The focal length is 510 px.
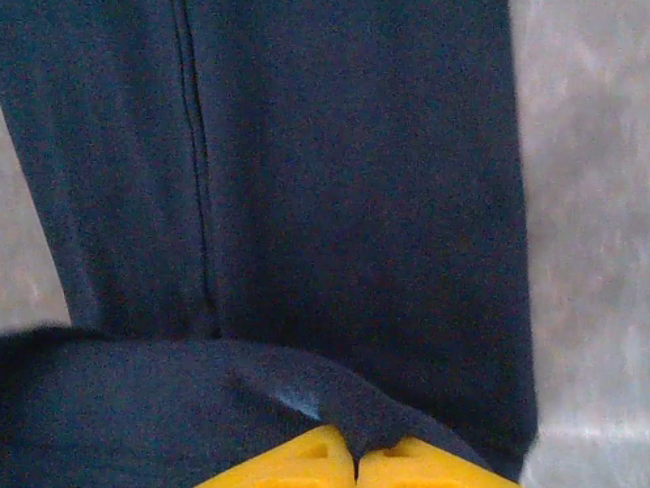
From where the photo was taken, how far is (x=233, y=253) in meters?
0.222

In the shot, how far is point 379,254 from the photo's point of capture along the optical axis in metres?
0.194

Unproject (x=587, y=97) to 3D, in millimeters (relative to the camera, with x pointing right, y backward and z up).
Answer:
(82, -155, 46)

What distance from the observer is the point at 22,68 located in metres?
0.258

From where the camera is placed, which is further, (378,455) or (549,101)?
(549,101)

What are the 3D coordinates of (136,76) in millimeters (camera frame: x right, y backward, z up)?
(-82, -230, 73)

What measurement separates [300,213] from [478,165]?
72 millimetres

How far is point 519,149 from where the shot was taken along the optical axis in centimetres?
16.6

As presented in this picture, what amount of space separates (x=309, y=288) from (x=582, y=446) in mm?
119

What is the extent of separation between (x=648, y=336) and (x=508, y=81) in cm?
9.6

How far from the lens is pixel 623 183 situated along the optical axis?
0.155 metres

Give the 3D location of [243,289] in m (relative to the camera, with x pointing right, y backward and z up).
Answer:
(-0.035, -0.224, -0.020)

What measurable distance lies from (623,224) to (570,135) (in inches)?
1.30

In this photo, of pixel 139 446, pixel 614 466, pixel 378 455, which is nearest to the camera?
pixel 378 455

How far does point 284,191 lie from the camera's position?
207 mm

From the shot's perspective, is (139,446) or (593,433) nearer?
(139,446)

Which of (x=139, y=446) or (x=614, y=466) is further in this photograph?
(x=614, y=466)

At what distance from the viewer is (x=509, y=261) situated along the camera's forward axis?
0.174 meters

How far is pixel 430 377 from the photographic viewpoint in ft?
0.637

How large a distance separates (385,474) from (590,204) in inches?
5.00

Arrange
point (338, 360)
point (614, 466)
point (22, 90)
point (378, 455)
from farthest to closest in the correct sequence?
point (22, 90) → point (338, 360) → point (614, 466) → point (378, 455)

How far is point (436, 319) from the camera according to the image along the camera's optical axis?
190 millimetres

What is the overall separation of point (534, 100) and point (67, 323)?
0.845 feet
